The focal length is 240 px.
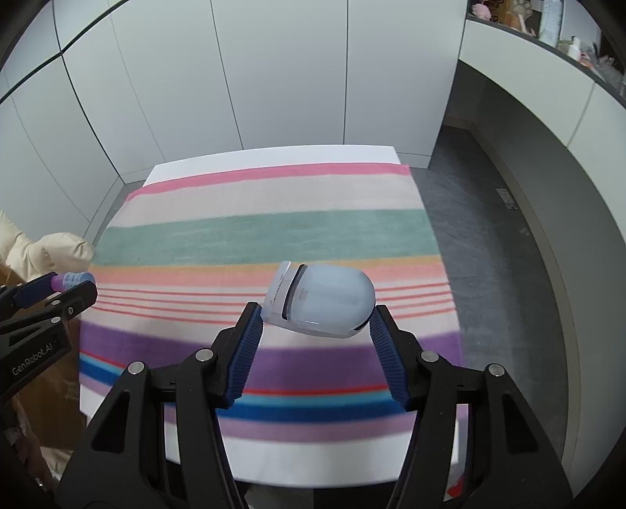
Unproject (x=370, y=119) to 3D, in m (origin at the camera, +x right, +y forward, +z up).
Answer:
(0.240, 0.897, 0.541)

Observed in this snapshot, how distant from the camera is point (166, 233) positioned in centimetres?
34.6

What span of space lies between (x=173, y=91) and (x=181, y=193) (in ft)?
2.47

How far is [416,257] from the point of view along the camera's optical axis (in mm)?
308

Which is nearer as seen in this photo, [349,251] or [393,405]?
[393,405]

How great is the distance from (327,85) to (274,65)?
0.716 feet

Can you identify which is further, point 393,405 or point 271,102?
point 271,102

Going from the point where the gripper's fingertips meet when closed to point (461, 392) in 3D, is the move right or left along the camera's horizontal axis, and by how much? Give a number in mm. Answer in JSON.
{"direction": "right", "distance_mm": 48}

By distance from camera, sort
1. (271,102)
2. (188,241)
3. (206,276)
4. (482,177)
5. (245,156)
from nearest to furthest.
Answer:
1. (206,276)
2. (188,241)
3. (245,156)
4. (271,102)
5. (482,177)

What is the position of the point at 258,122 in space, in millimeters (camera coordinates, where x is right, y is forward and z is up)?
(-241, 922, 539)

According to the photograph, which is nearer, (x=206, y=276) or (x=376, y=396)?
(x=376, y=396)

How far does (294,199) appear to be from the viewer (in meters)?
0.37

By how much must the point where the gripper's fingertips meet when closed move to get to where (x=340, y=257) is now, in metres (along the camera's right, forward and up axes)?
(0.034, 0.184, 0.024)

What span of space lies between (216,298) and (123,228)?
275 millimetres

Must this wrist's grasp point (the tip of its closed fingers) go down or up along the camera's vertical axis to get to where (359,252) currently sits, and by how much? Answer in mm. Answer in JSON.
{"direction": "up", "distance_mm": 30}

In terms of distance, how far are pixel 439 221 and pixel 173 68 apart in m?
1.29

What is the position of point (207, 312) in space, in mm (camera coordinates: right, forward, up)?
(-134, 275, -82)

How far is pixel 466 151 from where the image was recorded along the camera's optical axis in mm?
1204

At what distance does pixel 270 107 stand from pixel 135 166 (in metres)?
0.90

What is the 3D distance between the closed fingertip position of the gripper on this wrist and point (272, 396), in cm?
16.1

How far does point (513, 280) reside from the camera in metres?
0.74

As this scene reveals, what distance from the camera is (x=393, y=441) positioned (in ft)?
0.61

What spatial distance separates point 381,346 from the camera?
3.86 inches

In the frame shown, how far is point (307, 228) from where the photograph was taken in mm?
339

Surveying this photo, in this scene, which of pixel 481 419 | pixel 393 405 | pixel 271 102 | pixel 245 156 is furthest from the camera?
pixel 271 102

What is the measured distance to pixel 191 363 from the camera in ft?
0.22

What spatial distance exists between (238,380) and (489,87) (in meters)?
1.87
